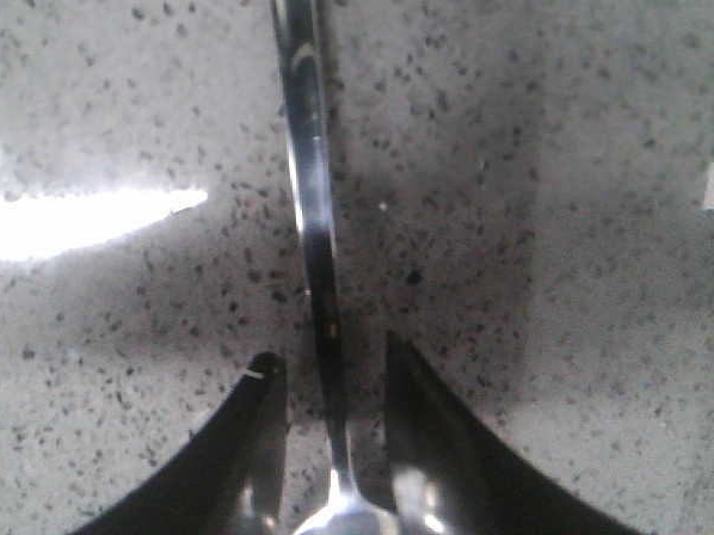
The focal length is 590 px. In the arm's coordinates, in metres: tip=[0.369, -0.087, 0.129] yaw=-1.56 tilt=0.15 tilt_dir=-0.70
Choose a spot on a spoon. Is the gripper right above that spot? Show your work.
Spoon: at (346, 514)
Going straight down, the gripper lands at: (334, 359)
Error right in the picture ≈ 0.002 m
Error up in the picture ≈ -0.039 m
Picture right, in the arm's axes = (cos(yaw), sin(yaw)) = (cos(-1.56), sin(-1.56)) = (0.011, -1.000)
Picture up, in the arm's axes = (-sin(yaw), cos(yaw)) = (1.000, 0.011)
Move = error right * picture right + error up * picture up = 0.002 * (0.011, -1.000) + (-0.039) * (1.000, 0.011) = (-0.039, -0.002) m
New position = tip + move = (0.369, -0.087) + (-0.039, -0.002) = (0.330, -0.089) m
Length of the move = sqrt((-0.039)^2 + (-0.002)^2) = 0.039 m
Lined up (within 0.02 m)? 0.039 >= 0.02, so no
